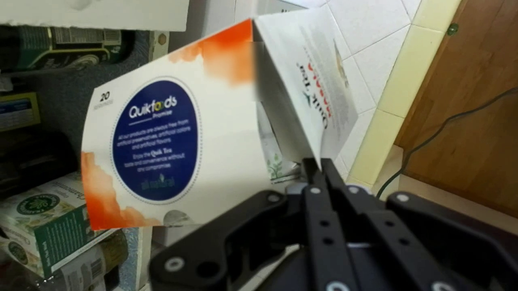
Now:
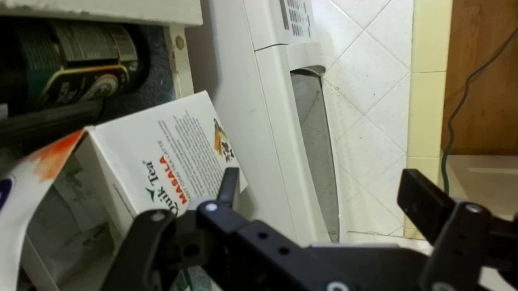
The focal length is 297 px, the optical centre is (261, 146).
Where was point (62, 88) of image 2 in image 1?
[47, 62]
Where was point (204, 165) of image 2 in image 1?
hidden
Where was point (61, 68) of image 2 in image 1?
[50, 48]
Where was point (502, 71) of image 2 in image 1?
[484, 121]
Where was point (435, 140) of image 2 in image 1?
[375, 171]
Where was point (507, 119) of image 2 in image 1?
[471, 164]
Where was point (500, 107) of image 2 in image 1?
[470, 152]
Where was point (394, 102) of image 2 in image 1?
[354, 127]
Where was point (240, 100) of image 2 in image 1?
hidden
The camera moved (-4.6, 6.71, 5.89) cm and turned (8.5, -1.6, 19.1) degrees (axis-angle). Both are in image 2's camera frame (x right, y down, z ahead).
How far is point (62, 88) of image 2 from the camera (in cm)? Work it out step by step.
Match in image 1: (47, 62)
Lens distortion: small
Without the rotation = (47, 62) rotated by (-8.5, 1.6, -19.1) degrees = (54, 178)
Shift in y = 178 - 88 = 90 px
Pixels from centre = 178 - 146 = 32 px
Depth = (focal length * move down - pixels from centre * move ahead) / shift = (297 * 6.71 - 32 * 5.89) / 90 = (1992.87 - 188.48) / 90 = 1804.39 / 90 = 20.0 cm
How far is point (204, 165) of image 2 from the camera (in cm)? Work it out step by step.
Match in image 1: hidden, so can't triangulate
Estimated depth ≈ 22.6 cm
